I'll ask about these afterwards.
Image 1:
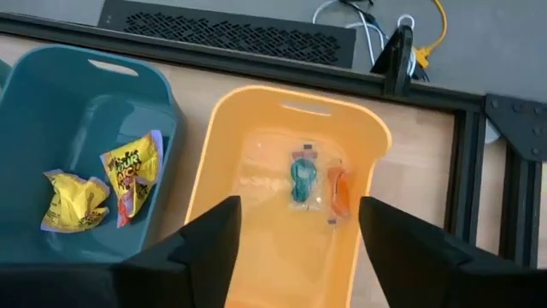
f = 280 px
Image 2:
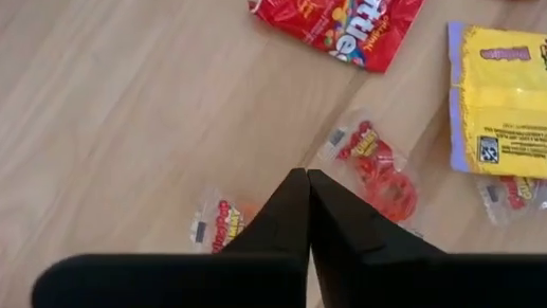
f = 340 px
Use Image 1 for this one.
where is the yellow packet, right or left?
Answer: left
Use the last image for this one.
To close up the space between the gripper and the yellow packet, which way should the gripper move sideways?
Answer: right
